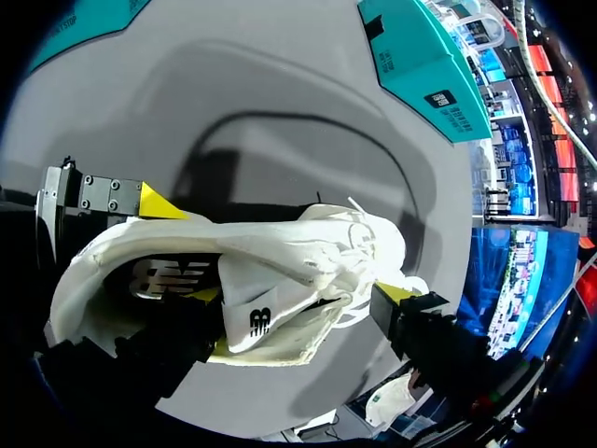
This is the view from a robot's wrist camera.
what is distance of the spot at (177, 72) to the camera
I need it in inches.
The spot at (177, 72) lies at roughly 5.1 inches from the camera.
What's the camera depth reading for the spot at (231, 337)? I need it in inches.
The camera depth at the spot at (231, 337) is 2.9 inches.
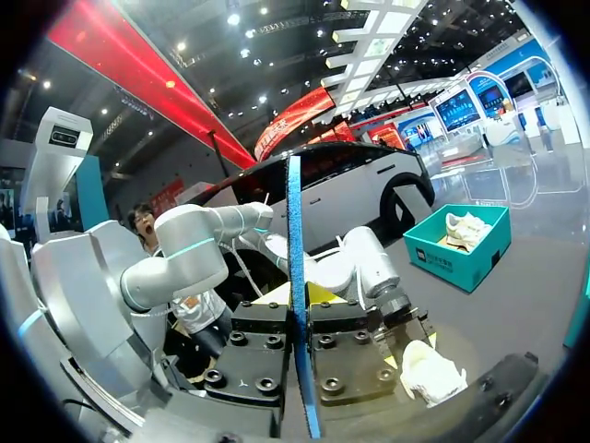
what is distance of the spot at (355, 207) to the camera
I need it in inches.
The spot at (355, 207) lies at roughly 107.2 inches from the camera.
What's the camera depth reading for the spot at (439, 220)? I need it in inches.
The camera depth at the spot at (439, 220) is 28.5 inches.
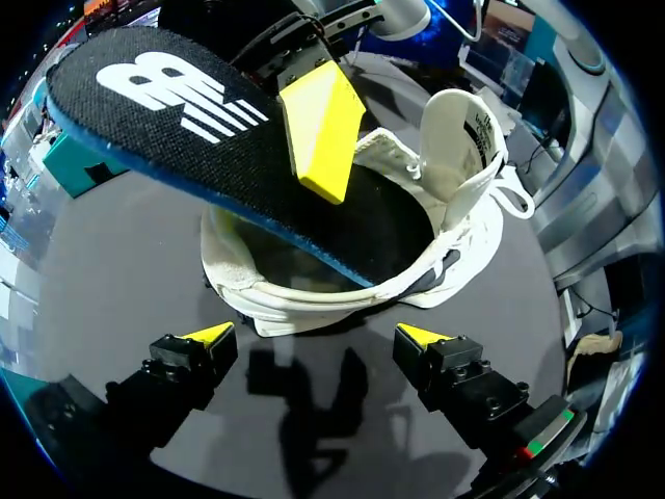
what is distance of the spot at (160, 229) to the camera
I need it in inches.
The spot at (160, 229) lies at roughly 8.3 inches from the camera.
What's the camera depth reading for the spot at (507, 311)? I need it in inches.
The camera depth at the spot at (507, 311) is 7.7 inches.
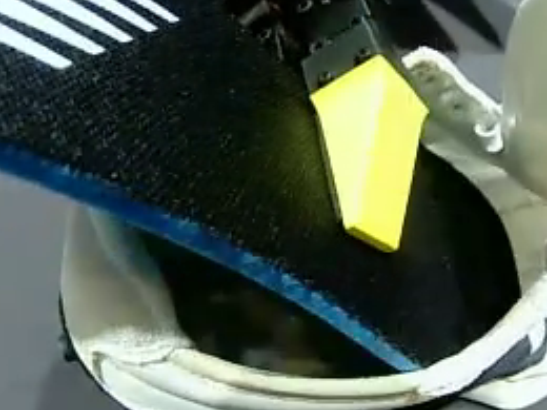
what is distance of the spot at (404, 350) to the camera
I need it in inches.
The spot at (404, 350) lies at roughly 3.6 inches from the camera.
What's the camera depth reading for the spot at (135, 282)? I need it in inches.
The camera depth at the spot at (135, 282) is 4.0 inches.
